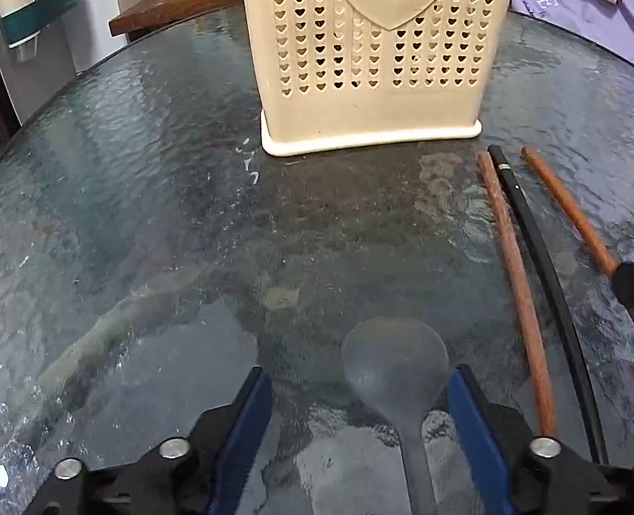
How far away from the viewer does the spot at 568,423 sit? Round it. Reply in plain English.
The estimated depth of the spot at 568,423 from the camera is 11 centimeters.
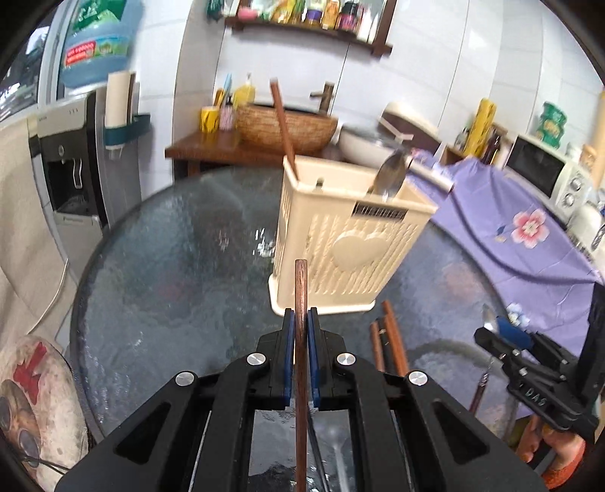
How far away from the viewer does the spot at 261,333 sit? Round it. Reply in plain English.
The estimated depth of the spot at 261,333 from the camera is 24 centimeters.
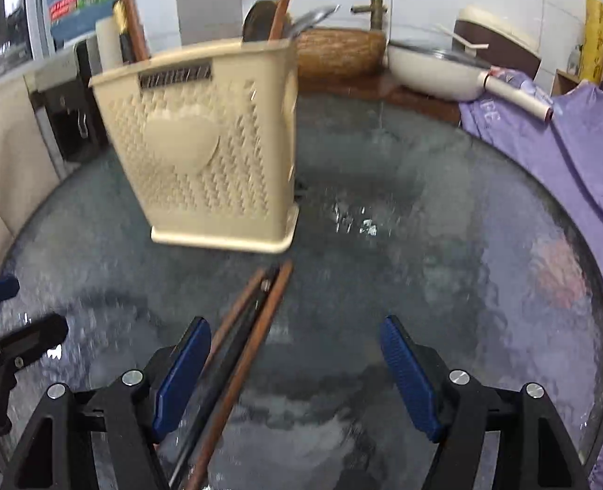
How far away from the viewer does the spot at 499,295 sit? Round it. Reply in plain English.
The estimated depth of the spot at 499,295 from the camera is 20 centimeters.
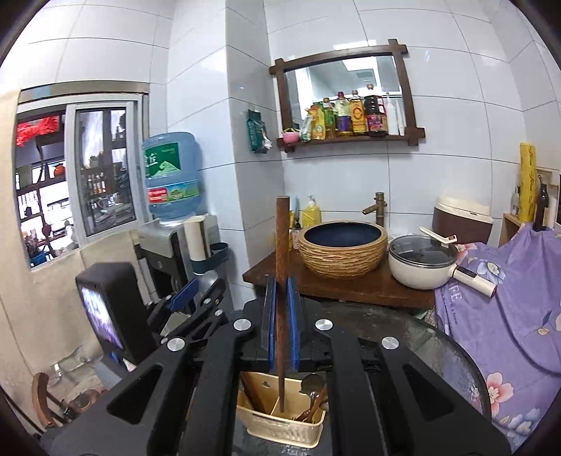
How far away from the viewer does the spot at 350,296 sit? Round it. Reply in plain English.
The estimated depth of the spot at 350,296 from the camera is 70 centimeters.
